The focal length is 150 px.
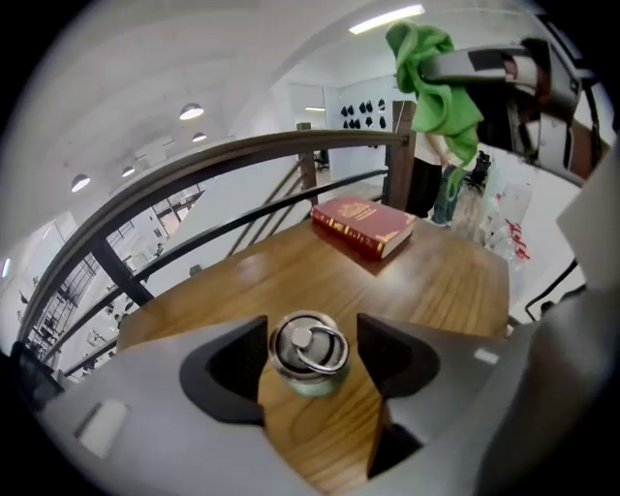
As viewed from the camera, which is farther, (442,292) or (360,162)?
(360,162)

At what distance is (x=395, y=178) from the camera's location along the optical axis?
0.974 meters

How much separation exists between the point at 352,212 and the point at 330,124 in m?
3.656

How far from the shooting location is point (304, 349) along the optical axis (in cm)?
7.0

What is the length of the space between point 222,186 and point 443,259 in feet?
6.525

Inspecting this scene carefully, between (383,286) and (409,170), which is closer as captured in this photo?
(383,286)

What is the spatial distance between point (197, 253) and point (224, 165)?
1726 mm

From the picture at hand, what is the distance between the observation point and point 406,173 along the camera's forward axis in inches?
38.69

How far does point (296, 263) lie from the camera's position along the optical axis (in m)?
0.333

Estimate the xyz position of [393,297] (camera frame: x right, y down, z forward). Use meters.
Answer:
(0.145, 0.093, 0.232)

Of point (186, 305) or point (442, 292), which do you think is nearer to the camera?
point (442, 292)

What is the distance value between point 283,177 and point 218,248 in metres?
1.279

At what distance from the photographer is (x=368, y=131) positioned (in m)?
0.557

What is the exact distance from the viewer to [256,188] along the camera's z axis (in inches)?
68.15

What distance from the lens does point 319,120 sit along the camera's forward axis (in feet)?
9.088

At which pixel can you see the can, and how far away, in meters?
(308, 352), 0.070 meters

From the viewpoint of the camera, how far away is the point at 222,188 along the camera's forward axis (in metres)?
1.510

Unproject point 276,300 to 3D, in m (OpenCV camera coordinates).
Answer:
(-0.068, 0.104, 0.260)
